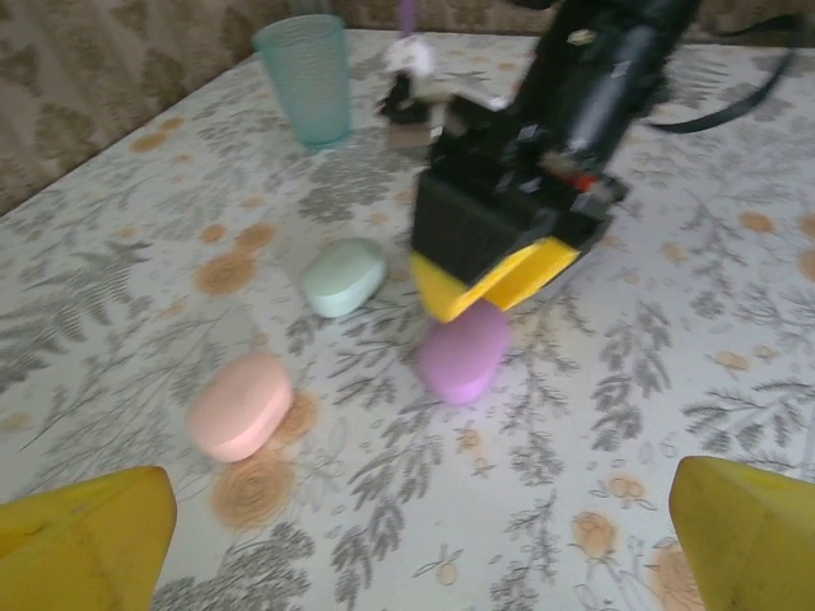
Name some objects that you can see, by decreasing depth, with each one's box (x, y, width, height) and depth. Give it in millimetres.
- teal plastic cup: [252, 14, 99, 134]; 404 mm
- mint green soap bar: [301, 238, 86, 80]; 310 mm
- small figurine: [378, 0, 56, 149]; 266 mm
- pink soap bar: [187, 353, 106, 109]; 253 mm

